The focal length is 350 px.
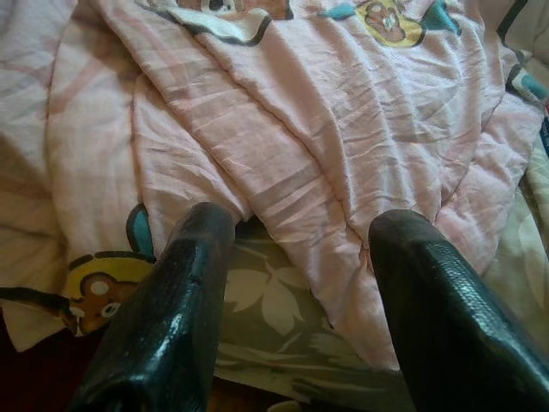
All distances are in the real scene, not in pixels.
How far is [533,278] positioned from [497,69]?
20.7cm

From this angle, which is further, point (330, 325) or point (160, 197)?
point (330, 325)

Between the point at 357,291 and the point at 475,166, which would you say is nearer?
the point at 357,291

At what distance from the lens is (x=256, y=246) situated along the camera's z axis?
0.26m

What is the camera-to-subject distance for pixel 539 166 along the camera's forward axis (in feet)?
0.98

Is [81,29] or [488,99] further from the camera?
[488,99]

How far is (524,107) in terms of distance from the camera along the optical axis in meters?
0.32

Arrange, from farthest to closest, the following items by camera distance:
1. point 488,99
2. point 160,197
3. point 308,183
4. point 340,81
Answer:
1. point 488,99
2. point 340,81
3. point 308,183
4. point 160,197

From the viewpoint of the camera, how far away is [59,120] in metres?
0.22

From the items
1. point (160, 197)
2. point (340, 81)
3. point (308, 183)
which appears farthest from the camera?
point (340, 81)

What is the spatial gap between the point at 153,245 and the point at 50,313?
99mm

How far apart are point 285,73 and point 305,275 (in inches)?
6.09

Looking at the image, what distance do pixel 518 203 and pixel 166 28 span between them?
1.032 ft

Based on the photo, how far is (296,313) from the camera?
266 mm

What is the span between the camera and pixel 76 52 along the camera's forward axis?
0.24 metres

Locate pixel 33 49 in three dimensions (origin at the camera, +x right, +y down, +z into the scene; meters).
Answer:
(-0.163, -0.107, 0.234)

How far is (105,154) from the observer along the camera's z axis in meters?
0.22

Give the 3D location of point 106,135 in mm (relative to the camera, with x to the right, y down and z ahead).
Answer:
(-108, -46, 223)

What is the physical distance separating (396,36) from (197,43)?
0.646 ft

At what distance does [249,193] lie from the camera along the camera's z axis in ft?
0.75

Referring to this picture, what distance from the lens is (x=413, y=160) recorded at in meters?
0.28

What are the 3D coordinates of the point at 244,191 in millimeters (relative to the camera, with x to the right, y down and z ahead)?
(-19, -9, 229)

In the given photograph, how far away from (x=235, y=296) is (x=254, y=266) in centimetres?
3.0
